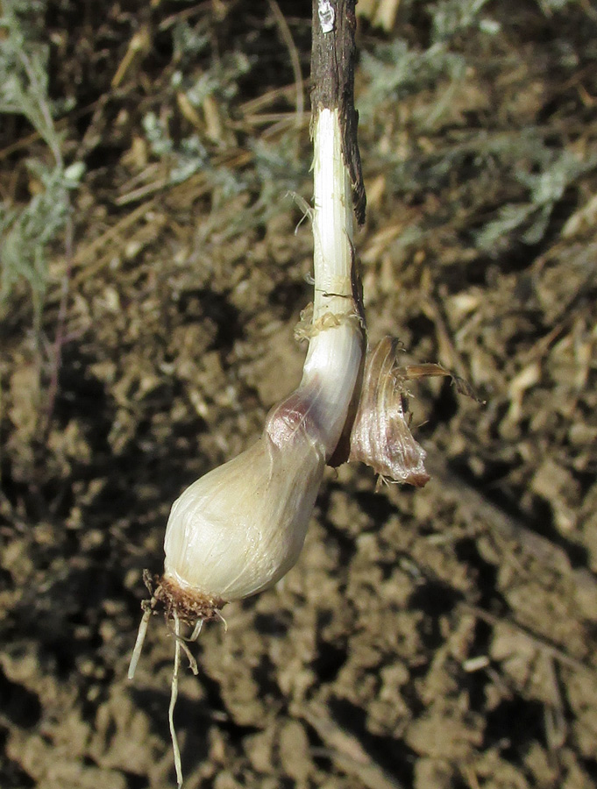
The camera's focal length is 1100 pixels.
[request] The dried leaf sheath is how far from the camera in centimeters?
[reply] The dried leaf sheath appears at a camera distance of 12.9 cm.
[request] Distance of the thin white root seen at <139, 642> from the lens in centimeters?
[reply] Along the camera's viewing axis, the thin white root seen at <139, 642> is 13.5 cm out.
